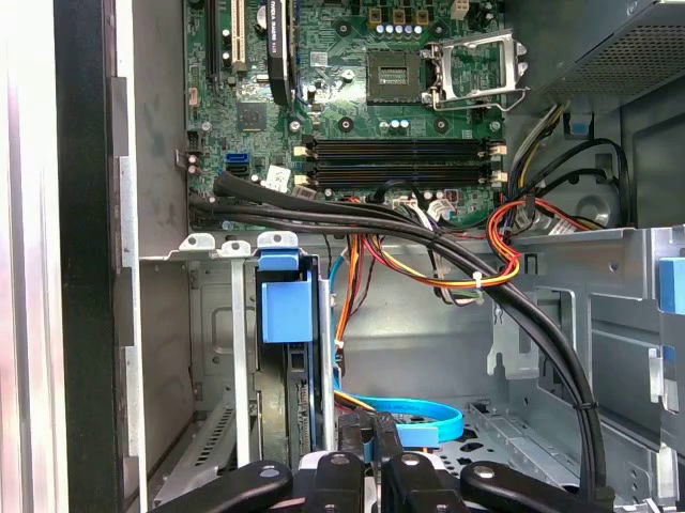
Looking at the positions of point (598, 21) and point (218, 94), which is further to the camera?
point (218, 94)

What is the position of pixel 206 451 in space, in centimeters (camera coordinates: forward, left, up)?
(24.1, 7.9, -10.9)

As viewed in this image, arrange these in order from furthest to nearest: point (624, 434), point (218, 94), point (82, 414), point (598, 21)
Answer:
point (218, 94), point (598, 21), point (624, 434), point (82, 414)

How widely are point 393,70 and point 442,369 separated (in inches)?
9.53

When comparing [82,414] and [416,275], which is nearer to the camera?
[82,414]

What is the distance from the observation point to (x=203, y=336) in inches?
12.99

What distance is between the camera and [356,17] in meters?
0.33

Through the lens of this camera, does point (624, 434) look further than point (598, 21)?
No

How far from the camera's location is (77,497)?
16.0 cm

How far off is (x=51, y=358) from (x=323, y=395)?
0.837 feet

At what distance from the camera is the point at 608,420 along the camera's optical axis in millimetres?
224

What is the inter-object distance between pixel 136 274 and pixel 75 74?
8.0cm

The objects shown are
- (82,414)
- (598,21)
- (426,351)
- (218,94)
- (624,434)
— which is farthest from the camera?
(426,351)

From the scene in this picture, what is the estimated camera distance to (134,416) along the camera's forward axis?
0.17 m

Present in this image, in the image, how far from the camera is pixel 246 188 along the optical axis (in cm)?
25.3

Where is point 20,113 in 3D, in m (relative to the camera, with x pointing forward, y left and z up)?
(0.324, 0.249, 0.114)

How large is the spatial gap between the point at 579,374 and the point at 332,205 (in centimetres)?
16.3

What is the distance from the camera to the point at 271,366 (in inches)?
7.37

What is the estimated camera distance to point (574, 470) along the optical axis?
0.797ft

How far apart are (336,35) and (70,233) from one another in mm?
252

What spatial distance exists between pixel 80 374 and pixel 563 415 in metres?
0.27

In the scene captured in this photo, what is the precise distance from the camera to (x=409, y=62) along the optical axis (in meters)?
0.33

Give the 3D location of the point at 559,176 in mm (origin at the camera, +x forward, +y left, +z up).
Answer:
(346, -178, 69)
